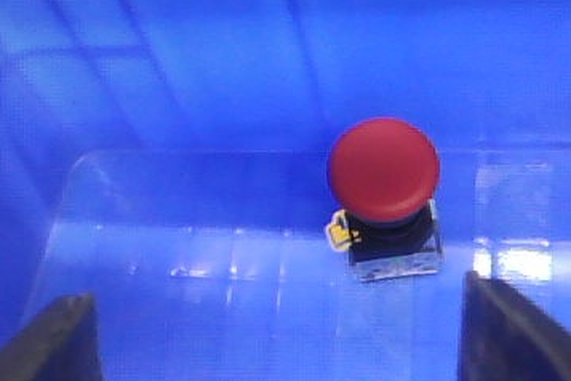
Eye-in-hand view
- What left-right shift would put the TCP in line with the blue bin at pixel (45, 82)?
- Left by 9.4 centimeters.
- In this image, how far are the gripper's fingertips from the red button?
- 15.1 centimeters.
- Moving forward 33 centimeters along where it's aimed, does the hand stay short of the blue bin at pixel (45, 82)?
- No.
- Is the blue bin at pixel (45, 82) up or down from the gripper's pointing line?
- Down.
